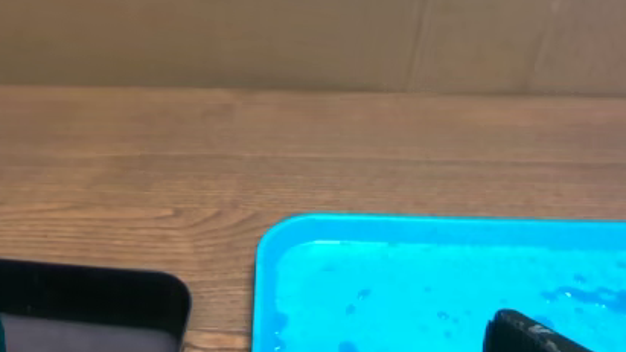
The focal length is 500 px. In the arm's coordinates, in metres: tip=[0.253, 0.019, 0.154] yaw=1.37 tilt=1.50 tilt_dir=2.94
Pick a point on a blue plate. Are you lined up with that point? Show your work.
Blue plate: pixel (383, 287)
Where the gripper would land if lowered vertically: below the picture
Error right in the picture ~ 0.095 m
Error up in the picture ~ 0.175 m
Picture right, in the arm's axes = (cos(yaw), sin(yaw)) = (cos(1.37), sin(1.37)) = (0.199, 0.980)
Picture up, in the arm's axes = (-sin(yaw), cos(yaw)) = (-0.980, 0.199)
Move = error right * picture right + error up * picture up = 0.095 * (0.199, 0.980) + 0.175 * (-0.980, 0.199) = (-0.153, 0.128) m
Target = tip + move = (0.253, 0.019) + (-0.153, 0.128) = (0.100, 0.147) m
Length of the move = sqrt((-0.153)**2 + 0.128**2) = 0.199 m
Lined up (within 0.02 m)? 0.199 >= 0.02, so no
